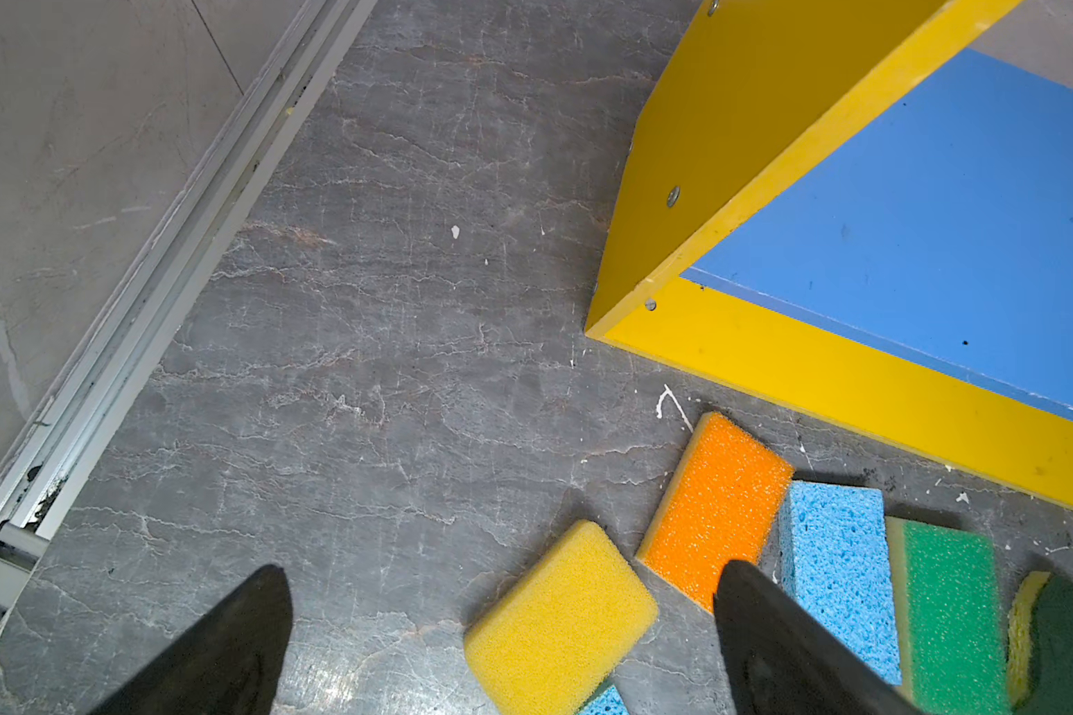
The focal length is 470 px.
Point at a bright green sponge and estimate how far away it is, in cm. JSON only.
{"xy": [943, 571], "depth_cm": 33.5}
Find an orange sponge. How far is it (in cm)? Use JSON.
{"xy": [726, 491], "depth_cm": 33.1}
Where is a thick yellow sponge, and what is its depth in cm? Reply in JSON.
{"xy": [550, 641], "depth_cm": 28.9}
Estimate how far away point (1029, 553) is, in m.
0.369
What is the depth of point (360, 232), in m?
0.365
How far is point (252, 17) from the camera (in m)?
0.408
